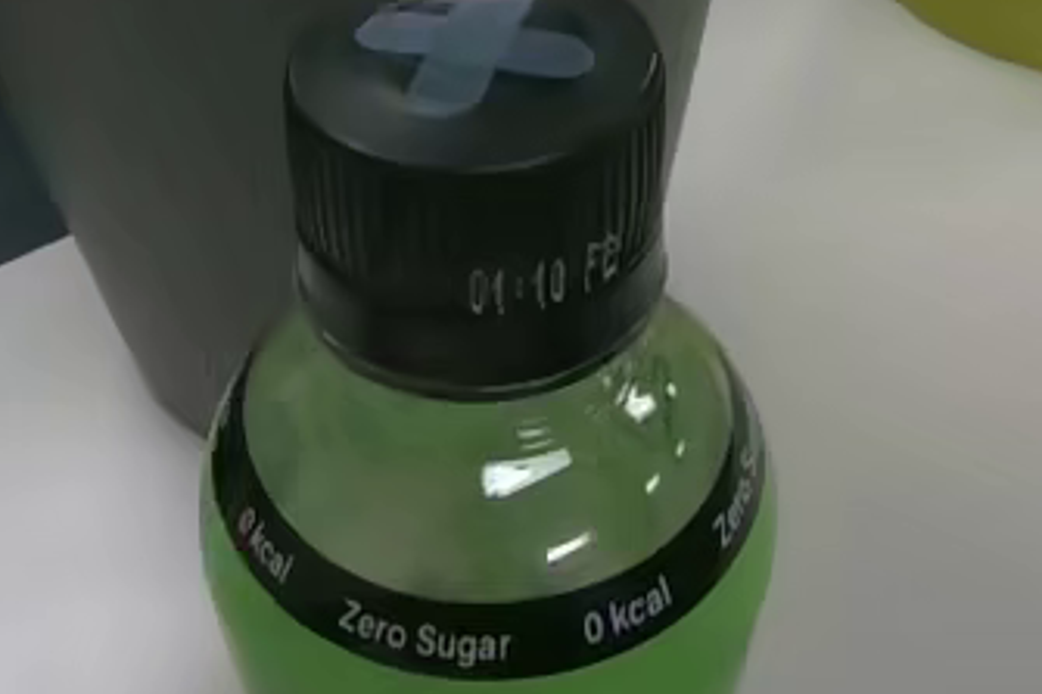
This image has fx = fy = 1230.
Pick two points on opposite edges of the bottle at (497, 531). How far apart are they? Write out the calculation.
True size: about 5.6 cm
Opposite edges: (218, 606), (762, 460)
Apparent size = sqrt((762 - 218)^2 + (606 - 460)^2) = 563 px
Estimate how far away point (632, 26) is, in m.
0.09
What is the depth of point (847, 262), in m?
0.37
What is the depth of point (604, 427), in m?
0.11
